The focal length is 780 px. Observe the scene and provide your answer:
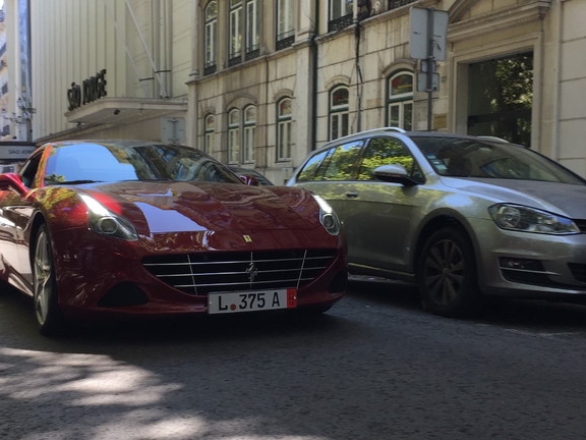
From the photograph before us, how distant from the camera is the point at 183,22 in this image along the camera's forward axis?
98.4ft

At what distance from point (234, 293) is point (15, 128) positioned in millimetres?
65763

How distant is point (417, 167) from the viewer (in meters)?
6.92

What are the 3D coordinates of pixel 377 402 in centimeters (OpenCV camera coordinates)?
(41, 87, 374)

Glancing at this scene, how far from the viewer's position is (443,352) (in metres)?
4.83

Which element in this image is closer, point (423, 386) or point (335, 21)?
point (423, 386)

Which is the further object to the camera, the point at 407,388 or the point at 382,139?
the point at 382,139

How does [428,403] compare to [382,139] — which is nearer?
[428,403]

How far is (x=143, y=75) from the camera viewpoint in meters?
33.9

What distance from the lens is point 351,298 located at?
24.2 ft

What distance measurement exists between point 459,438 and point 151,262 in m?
2.27

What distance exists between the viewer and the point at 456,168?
6.80m

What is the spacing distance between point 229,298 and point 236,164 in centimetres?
2059

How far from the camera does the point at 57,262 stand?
5006 millimetres

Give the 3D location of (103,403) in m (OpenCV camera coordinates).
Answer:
(-0.92, 0.89, 3.77)

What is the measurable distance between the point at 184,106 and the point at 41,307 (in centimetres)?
2429

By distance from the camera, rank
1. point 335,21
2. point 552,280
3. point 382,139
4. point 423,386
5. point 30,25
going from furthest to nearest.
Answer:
point 30,25 > point 335,21 > point 382,139 > point 552,280 > point 423,386

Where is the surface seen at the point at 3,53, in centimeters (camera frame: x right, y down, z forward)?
(-2893, -1663, 7766)

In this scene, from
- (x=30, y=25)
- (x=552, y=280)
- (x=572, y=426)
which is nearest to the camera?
(x=572, y=426)

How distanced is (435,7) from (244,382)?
1276 cm

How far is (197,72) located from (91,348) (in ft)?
78.7

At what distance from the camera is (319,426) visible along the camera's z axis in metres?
3.39

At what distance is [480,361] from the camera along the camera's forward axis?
4641mm
